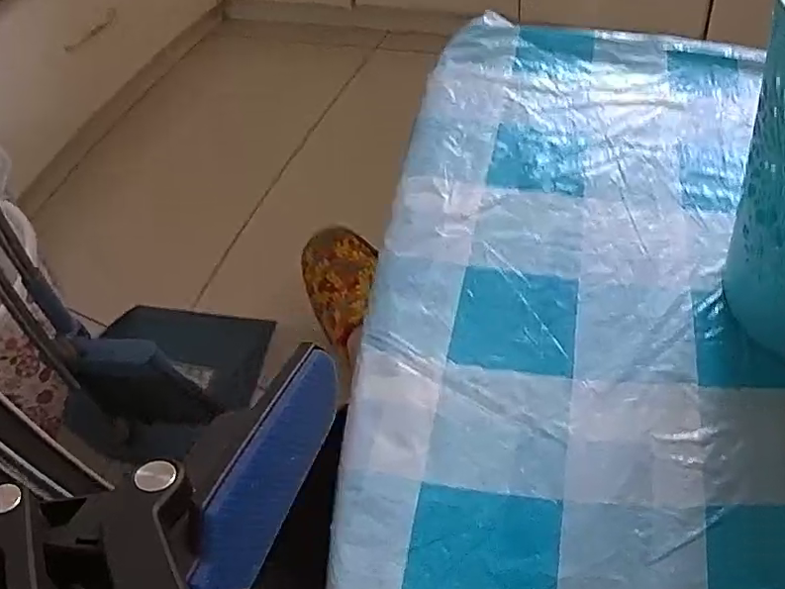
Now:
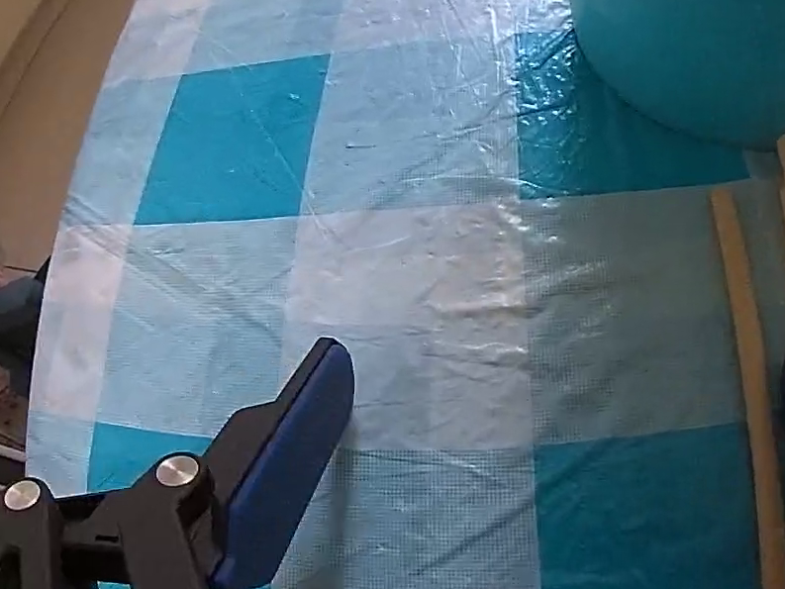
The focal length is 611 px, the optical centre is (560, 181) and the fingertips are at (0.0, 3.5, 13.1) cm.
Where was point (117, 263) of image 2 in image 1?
[434, 385]
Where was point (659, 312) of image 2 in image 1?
[765, 449]
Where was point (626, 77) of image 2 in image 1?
[752, 324]
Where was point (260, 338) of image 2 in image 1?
[553, 443]
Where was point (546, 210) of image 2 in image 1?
[711, 393]
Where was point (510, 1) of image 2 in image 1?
[686, 266]
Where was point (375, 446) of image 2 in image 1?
[624, 502]
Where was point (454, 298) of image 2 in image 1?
[664, 433]
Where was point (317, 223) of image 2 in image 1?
[584, 384]
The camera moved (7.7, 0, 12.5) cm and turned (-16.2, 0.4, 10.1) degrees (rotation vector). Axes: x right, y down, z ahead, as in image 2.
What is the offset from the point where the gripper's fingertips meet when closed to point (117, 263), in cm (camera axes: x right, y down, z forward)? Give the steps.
Match in image 1: (434, 385)
Lens distortion: too large to triangulate
Depth ~ 13.6 cm
Right of the camera ~ -12.3 cm
Down from the camera ~ 2.3 cm
From the fingertips = (right, down, depth) - fingertips = (-12.3, 2.3, 13.6) - (0.0, 3.5, 13.1) = (-12.3, -1.2, 0.5) cm
Between the fingers? no
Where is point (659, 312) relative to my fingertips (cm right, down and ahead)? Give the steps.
Match in image 1: (765, 449)
Lens distortion: too large to triangulate
Depth ~ 12.7 cm
Right of the camera = (x - centre x) * depth / focal length = (659 - 560) * 12.7 / 611 = 2.1 cm
Down from the camera = (y - centre y) * depth / focal length = (312 - 181) * 12.7 / 611 = 2.7 cm
From the fingertips = (right, down, depth) - fingertips = (2.1, 2.7, 12.7) - (0.0, 3.5, 13.1) = (2.1, -0.8, -0.4) cm
Between the fingers? maybe
